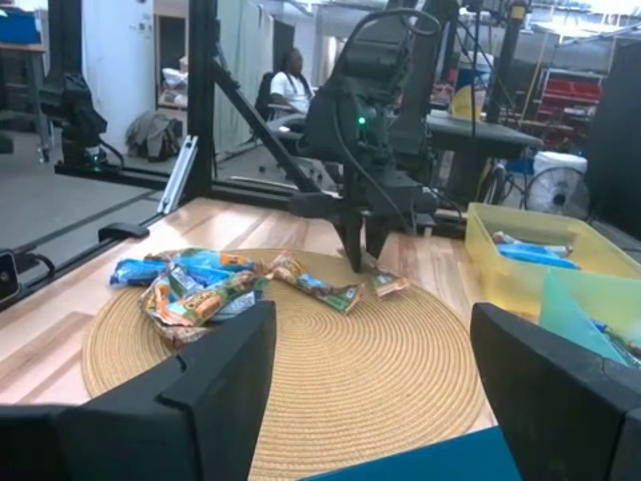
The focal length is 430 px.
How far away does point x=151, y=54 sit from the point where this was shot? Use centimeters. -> Maybe 432.8 cm.
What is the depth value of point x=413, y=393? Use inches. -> About 13.9 in.
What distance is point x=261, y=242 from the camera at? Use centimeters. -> Close to 61.2 cm.
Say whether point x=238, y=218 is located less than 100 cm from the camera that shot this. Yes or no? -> Yes.
